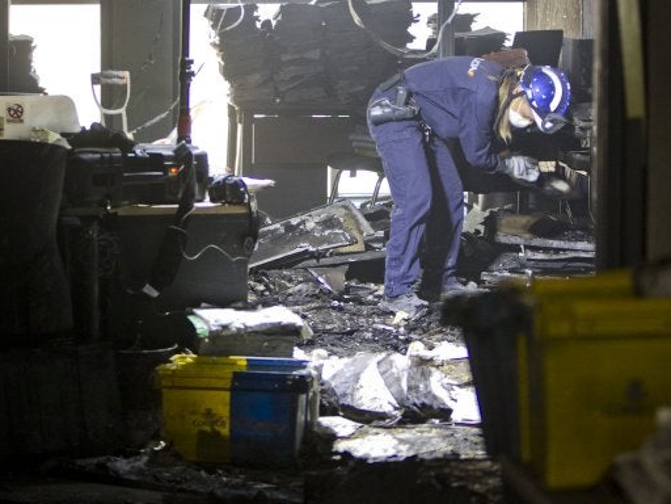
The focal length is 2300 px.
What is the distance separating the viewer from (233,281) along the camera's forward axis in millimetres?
10777

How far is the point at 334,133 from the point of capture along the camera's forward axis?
819 inches

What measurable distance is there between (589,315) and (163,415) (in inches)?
186

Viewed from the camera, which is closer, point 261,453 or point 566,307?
point 566,307

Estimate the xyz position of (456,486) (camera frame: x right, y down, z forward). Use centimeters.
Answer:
(38, 73, 722)

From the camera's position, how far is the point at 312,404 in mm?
9609

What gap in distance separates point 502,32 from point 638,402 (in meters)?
14.5

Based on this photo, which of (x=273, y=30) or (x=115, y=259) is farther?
(x=273, y=30)

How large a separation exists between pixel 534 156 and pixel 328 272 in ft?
6.04

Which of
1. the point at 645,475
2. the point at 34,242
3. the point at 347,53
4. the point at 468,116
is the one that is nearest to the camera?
the point at 645,475

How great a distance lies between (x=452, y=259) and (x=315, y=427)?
6340mm

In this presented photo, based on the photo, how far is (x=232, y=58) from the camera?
19835mm

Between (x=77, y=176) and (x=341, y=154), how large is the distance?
1104cm

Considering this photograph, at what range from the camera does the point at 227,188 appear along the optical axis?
10.6m

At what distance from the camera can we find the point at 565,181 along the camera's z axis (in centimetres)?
1647

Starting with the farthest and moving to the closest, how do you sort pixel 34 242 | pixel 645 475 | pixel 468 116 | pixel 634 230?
1. pixel 468 116
2. pixel 34 242
3. pixel 634 230
4. pixel 645 475

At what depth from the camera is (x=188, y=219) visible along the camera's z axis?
33.9 ft

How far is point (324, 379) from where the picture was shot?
10.9 m

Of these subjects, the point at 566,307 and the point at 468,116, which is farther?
the point at 468,116

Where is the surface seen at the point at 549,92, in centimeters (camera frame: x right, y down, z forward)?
(142, -106, 1531)

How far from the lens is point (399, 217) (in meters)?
15.8

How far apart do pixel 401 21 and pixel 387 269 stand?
4.25m

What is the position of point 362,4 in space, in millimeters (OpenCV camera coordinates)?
(229, -2102, 19582)
